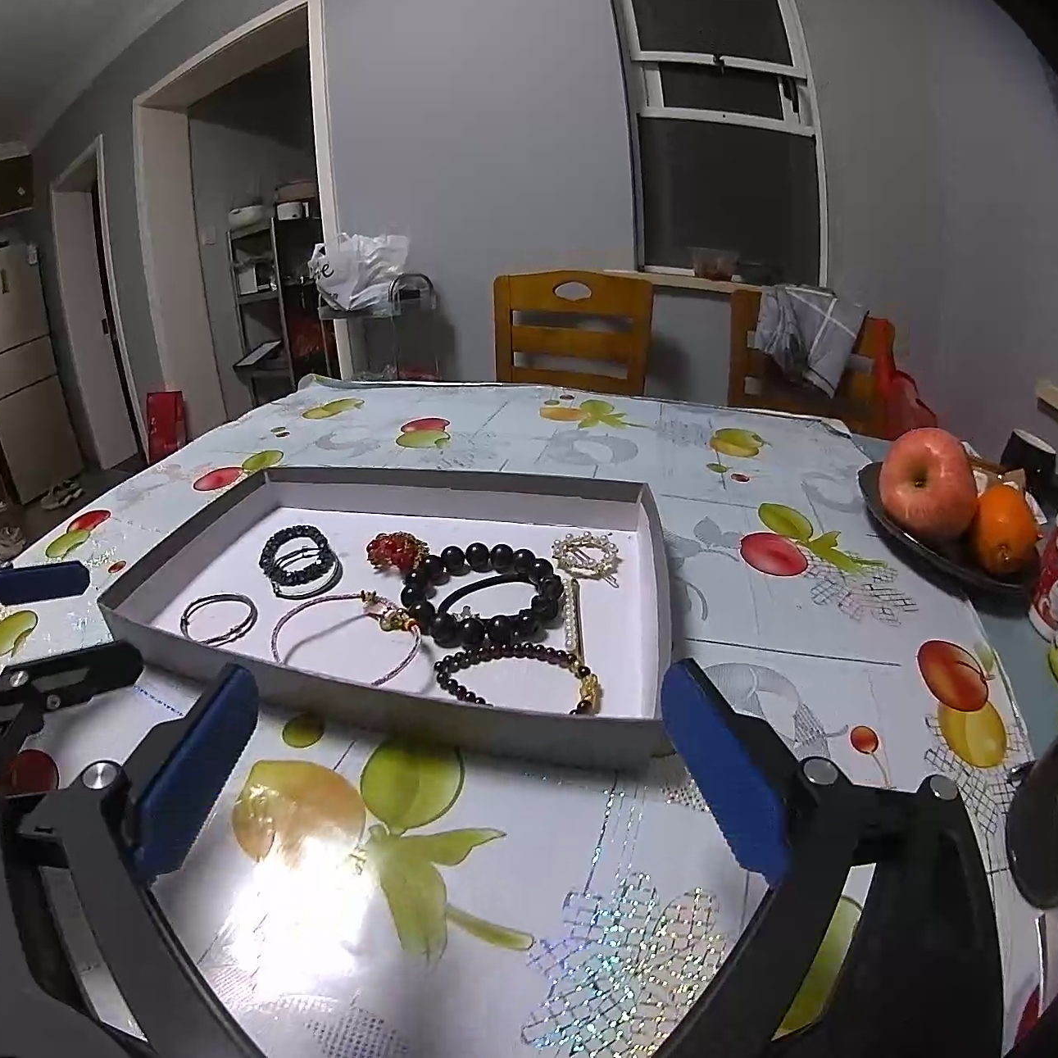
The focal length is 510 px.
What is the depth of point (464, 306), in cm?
137.7
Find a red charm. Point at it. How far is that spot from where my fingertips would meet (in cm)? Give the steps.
Where the fingertips would meet: at (459, 669), depth ≈ 12.9 cm
Red charm: at (389, 549), depth ≈ 31.8 cm
Ahead = object depth - fingertip depth = 31.8 - 12.9 = 18.9 cm
Right of the fingertips ≈ -4.2 cm
Down from the fingertips ≈ -2.5 cm
Straight-line distance = √(ahead² + right² + down²) = √(18.9² + (-4.2)² + (-2.5)²) = 19.5 cm
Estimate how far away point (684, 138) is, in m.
0.940
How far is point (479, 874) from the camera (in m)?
0.147
